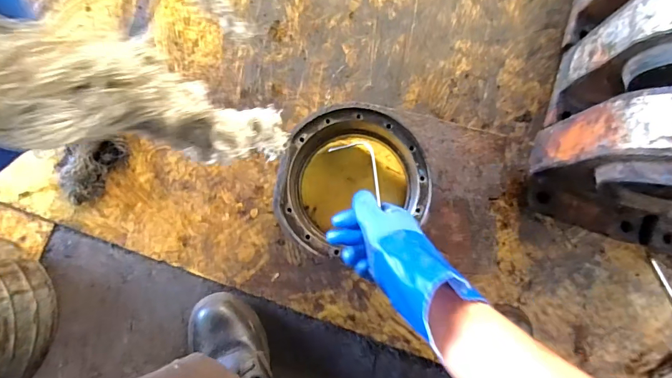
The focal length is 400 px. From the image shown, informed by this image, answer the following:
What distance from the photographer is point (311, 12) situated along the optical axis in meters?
0.692

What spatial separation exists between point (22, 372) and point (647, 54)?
0.944 metres

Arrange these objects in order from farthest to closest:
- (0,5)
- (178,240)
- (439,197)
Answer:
(178,240) → (439,197) → (0,5)

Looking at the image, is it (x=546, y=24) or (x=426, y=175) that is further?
(x=546, y=24)

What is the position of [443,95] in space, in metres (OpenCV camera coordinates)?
(0.190, -0.165, 0.697)

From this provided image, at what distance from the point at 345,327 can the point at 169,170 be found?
14.95 inches

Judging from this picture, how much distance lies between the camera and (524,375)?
1.026ft

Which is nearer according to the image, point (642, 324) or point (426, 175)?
point (426, 175)

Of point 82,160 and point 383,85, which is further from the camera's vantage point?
point 383,85

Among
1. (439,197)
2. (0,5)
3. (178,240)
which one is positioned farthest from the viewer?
(178,240)

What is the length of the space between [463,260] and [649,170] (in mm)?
239

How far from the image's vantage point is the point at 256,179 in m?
0.668

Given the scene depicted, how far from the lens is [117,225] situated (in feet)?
2.142

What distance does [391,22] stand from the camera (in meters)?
0.700

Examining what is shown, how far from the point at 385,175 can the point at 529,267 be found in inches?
11.65

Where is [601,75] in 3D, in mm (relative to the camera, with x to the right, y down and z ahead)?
(401, -171, 588)

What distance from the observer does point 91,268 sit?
0.659m

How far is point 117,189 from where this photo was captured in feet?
2.154

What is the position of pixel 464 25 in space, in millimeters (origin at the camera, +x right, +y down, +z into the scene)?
(233, -296, 711)

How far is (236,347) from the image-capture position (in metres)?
0.608

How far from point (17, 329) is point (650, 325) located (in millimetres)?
999

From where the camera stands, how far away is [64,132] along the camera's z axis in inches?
5.13

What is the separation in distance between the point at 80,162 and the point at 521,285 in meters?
0.725
